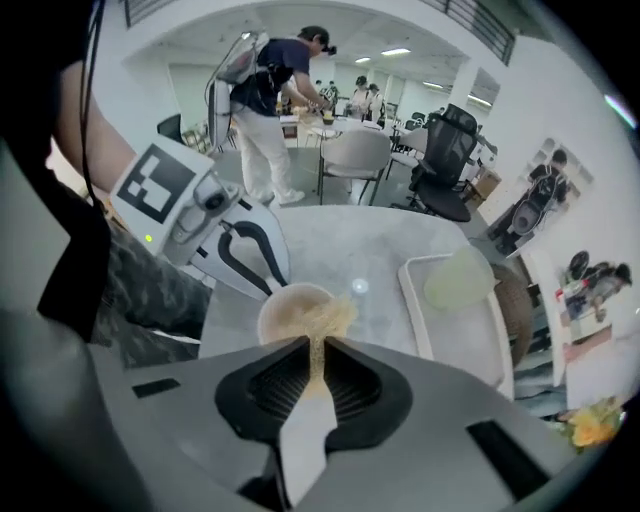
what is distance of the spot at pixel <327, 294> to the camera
15.1 centimeters
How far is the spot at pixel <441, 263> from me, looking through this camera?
27.6 centimeters
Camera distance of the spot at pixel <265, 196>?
135.7 centimeters
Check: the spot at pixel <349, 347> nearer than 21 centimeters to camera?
yes
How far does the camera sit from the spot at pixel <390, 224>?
34.1 centimeters
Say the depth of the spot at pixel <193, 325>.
36.2 centimeters
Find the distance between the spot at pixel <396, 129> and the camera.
211.2 centimeters
